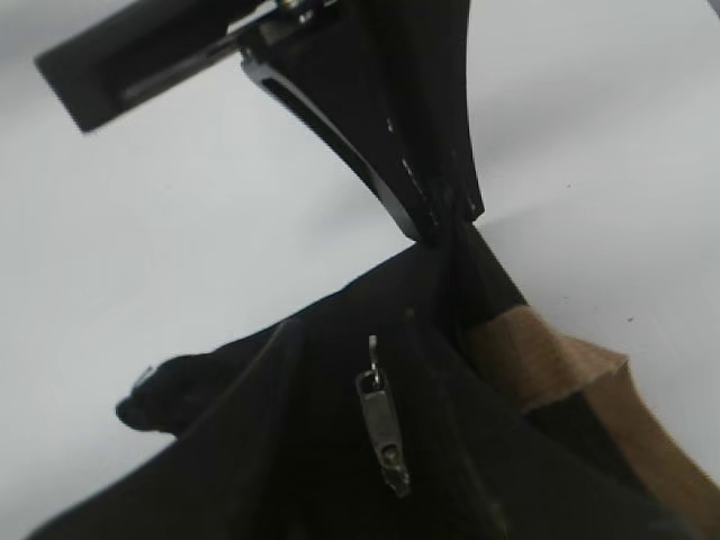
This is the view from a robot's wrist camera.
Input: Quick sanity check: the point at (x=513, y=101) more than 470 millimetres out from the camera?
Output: no
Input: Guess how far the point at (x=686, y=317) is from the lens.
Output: around 325 millimetres
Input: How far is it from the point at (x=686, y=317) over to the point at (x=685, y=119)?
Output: around 122 millimetres
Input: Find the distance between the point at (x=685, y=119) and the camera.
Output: around 343 millimetres
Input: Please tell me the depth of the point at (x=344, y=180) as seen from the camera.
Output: around 363 millimetres
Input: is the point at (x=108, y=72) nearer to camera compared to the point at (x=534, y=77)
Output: yes
